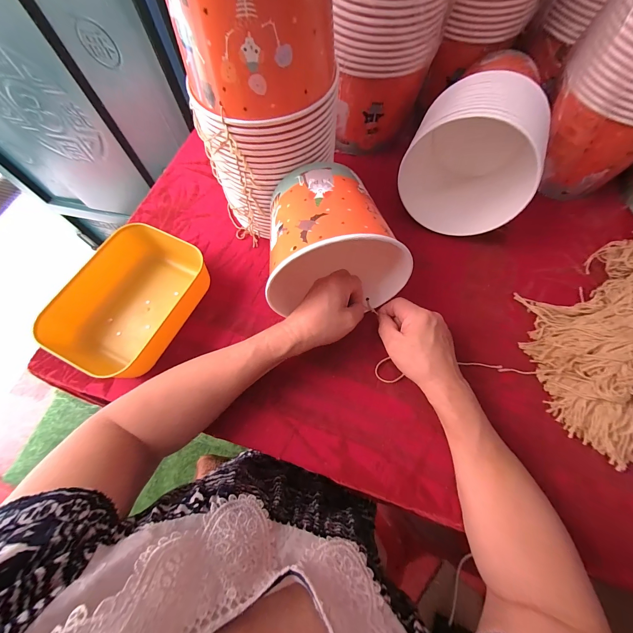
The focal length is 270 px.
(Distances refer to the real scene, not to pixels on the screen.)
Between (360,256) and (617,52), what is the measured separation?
0.356 m

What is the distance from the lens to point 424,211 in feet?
1.413

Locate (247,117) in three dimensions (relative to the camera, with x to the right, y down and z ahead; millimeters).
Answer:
(-67, -193, 267)

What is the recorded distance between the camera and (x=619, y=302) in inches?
13.48

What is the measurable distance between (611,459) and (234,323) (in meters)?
0.479

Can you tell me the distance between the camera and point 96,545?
0.605ft

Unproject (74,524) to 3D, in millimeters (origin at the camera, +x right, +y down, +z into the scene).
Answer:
(-165, 142, 187)

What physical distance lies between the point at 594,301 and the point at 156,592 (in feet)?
1.739

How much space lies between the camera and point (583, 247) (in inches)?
16.79

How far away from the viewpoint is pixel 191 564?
19.3cm

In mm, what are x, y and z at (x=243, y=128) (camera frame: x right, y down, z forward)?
(-74, -190, 278)

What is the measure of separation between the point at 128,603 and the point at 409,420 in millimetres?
290

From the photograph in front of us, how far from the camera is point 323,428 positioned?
1.106 feet

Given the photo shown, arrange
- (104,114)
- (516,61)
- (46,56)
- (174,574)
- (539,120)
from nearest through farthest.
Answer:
(174,574) → (539,120) → (516,61) → (46,56) → (104,114)

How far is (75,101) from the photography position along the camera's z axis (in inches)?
22.66

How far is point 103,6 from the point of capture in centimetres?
42.2

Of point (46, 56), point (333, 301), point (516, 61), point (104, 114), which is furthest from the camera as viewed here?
point (104, 114)

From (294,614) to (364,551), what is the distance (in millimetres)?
97

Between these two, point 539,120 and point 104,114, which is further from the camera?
point 104,114

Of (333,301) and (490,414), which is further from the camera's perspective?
(490,414)

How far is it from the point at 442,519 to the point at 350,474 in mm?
112

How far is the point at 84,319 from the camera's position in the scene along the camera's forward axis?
0.359 meters

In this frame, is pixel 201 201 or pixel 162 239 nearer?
pixel 162 239
